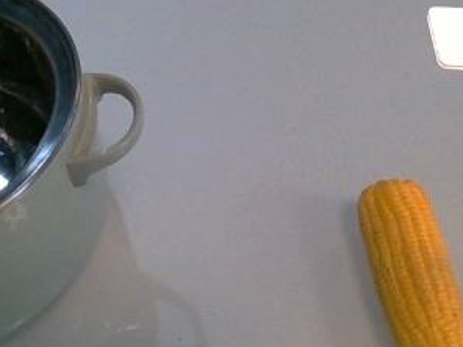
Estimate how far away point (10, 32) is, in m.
0.43
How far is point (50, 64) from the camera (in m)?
0.40
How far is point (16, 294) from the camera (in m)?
0.36
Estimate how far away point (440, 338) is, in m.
0.37
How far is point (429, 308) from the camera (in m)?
0.38
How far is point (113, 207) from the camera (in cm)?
49.3
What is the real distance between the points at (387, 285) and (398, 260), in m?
0.02
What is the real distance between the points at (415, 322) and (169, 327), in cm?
16.3
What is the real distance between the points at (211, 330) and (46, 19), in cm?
24.3
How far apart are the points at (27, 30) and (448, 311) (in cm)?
32.8
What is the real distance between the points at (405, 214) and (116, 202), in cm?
22.0
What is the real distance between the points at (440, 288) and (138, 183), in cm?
22.7
